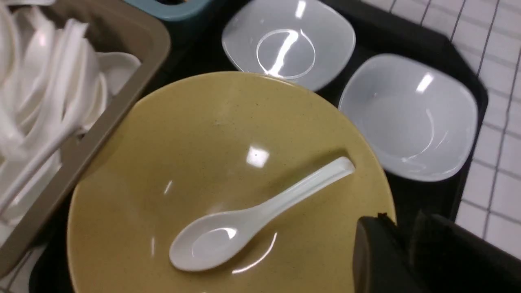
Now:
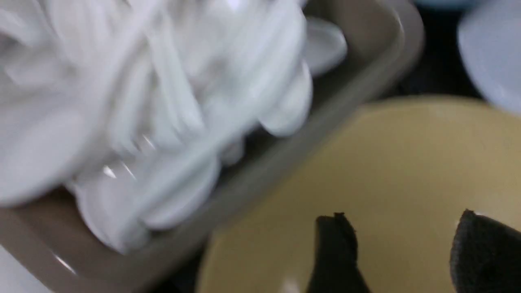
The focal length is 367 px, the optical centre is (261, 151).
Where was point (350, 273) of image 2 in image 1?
on the gripper
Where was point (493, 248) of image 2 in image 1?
on the gripper
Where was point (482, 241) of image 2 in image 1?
on the gripper
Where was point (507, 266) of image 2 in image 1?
on the gripper
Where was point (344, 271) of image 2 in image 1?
on the gripper
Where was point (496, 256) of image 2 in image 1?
on the gripper
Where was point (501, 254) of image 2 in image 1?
on the gripper
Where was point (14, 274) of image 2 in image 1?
out of view
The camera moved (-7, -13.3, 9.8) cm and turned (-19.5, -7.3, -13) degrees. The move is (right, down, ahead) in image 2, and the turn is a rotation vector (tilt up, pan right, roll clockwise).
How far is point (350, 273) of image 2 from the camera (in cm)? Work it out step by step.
Same point in image 1: it moves with the camera, so can't triangulate
Estimated depth: about 8.3 cm
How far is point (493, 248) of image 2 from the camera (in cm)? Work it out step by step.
Same point in image 1: it moves with the camera, so can't triangulate
Estimated depth: about 9.6 cm
